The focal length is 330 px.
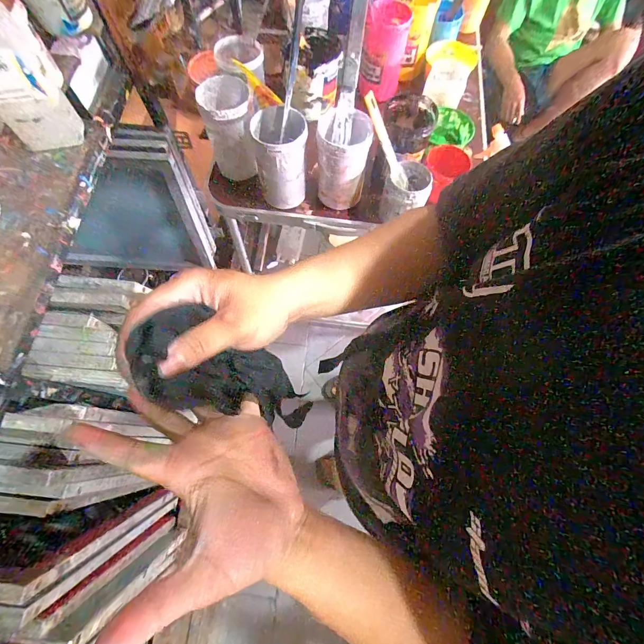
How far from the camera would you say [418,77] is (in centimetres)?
78.9

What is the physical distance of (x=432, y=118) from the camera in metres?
0.610

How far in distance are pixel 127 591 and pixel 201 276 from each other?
72.9cm

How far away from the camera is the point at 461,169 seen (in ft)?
2.283

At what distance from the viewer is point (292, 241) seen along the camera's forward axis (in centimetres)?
133.2

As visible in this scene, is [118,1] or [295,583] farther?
[118,1]

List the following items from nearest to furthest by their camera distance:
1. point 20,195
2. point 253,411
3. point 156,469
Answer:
point 156,469 < point 253,411 < point 20,195

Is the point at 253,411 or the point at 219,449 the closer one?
the point at 219,449

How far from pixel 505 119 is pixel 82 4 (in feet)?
4.893

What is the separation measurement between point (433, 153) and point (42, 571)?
1022 mm

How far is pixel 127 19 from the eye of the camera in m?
0.618

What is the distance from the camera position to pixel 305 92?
2.329ft

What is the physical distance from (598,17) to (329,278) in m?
2.113

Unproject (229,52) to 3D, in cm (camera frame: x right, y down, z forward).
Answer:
(-19.5, -56.6, 69.2)

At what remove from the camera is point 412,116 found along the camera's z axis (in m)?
0.609

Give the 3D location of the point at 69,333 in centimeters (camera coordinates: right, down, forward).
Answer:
(-47.2, 2.2, 61.6)

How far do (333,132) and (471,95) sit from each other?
0.443 m

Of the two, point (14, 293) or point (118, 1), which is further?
point (118, 1)

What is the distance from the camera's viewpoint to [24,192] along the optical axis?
0.573 metres

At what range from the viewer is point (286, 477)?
219 mm

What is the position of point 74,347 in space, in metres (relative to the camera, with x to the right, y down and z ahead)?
(-0.455, 0.047, 0.605)

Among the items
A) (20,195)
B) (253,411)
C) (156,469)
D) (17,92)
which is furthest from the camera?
(20,195)

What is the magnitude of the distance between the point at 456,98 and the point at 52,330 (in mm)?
1011
